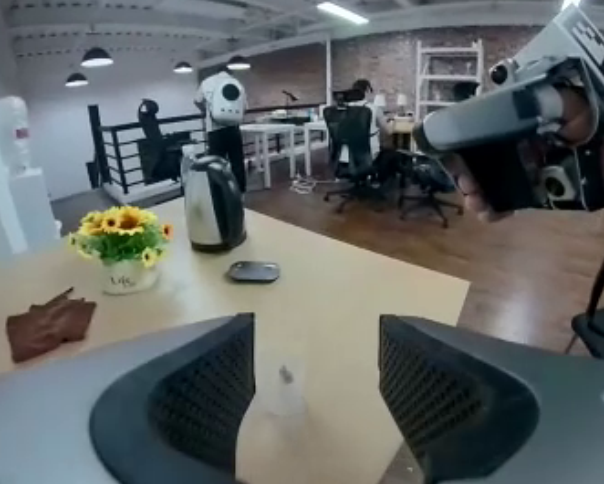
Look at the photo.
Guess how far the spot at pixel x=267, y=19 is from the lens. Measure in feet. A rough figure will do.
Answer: 13
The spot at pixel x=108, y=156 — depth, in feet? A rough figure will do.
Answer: 10
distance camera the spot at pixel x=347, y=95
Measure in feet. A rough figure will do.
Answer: 7
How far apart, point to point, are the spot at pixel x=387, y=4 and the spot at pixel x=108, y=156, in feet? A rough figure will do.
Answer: 16
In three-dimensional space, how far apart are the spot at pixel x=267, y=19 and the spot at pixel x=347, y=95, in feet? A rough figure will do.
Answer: 11
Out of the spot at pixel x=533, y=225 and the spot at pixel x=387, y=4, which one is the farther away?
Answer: spot at pixel x=387, y=4
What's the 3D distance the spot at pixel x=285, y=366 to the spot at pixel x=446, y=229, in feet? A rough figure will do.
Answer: 8
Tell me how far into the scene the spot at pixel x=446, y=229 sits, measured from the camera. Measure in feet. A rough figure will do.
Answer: 8
